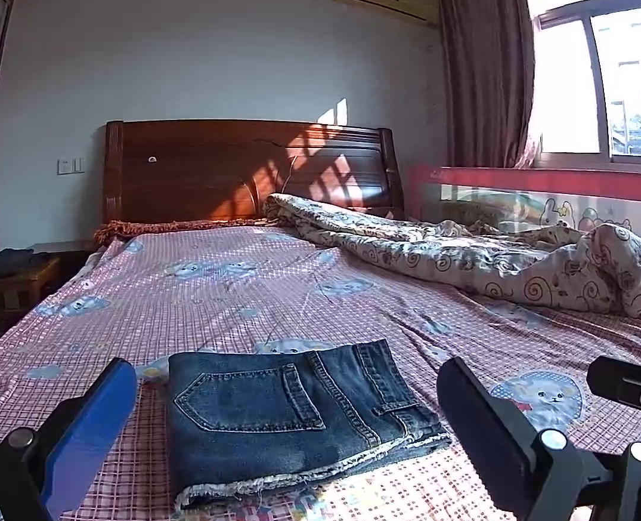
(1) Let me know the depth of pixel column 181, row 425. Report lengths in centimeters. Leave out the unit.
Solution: 28.7
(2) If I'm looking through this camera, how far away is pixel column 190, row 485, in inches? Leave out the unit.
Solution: 8.6
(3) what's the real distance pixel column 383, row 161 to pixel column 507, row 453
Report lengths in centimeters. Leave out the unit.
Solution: 234.4
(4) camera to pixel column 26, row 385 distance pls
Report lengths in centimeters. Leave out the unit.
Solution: 33.7
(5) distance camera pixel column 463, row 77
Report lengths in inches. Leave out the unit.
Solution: 90.9
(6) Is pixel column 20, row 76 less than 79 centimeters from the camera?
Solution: no
